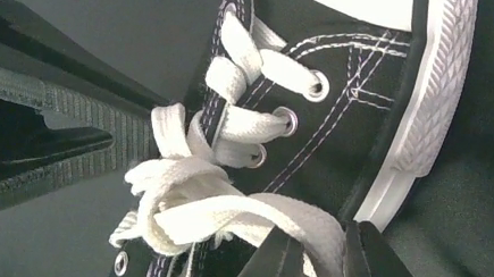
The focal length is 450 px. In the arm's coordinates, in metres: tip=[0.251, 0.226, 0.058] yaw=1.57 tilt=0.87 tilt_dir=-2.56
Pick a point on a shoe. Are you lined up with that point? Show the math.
Shoe: at (332, 82)
Where the gripper would land, going straight down: (415, 230)
Gap right in the image ≈ -0.010 m
Gap up in the image ≈ 0.042 m
Image right, in the arm's axes = (cos(yaw), sin(yaw)) = (cos(1.57), sin(1.57)) = (0.001, 1.000)
Image up, in the arm's axes = (-sin(yaw), cos(yaw)) = (-1.000, 0.001)
Move = gap right · image right + gap up · image up = -0.010 · (0.001, 1.000) + 0.042 · (-1.000, 0.001) = (-0.042, -0.010) m
Target = tip + move = (0.251, 0.226) + (-0.042, -0.010) = (0.209, 0.216) m
Distance to move = √((-0.042)² + (-0.010)²) = 0.043 m
Lined up (within 0.02 m)? 0.043 ≥ 0.02, so no
